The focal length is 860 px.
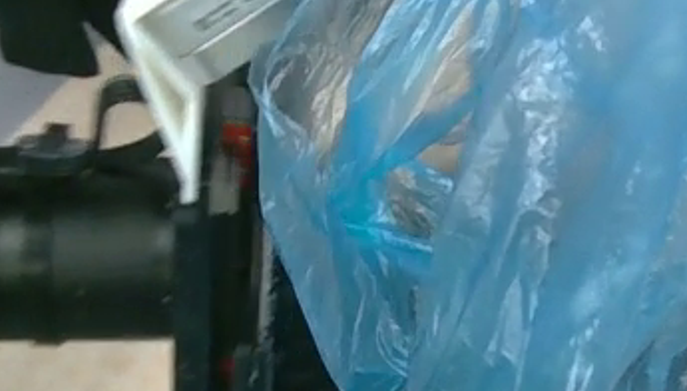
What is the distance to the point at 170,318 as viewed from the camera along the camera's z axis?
0.26 m

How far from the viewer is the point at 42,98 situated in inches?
35.10

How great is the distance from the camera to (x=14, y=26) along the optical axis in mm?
607

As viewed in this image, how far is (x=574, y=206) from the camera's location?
0.08 m

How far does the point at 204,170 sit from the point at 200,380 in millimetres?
60

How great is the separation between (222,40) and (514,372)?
16.2 cm

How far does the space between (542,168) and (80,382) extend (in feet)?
2.10

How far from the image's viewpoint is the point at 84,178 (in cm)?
25.9

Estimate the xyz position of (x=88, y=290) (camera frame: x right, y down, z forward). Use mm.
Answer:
(-67, 26, 253)

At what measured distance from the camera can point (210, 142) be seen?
23.4 centimetres

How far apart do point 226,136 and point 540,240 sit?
162mm

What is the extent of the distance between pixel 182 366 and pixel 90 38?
0.44m

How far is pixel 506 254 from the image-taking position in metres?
0.08

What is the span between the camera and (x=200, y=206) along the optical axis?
9.28 inches

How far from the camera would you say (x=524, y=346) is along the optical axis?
0.08m

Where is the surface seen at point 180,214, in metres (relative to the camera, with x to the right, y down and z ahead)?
(-0.041, 0.005, 0.238)

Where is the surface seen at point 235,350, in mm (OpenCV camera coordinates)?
(-28, 43, 250)

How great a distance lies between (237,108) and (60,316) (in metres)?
0.08
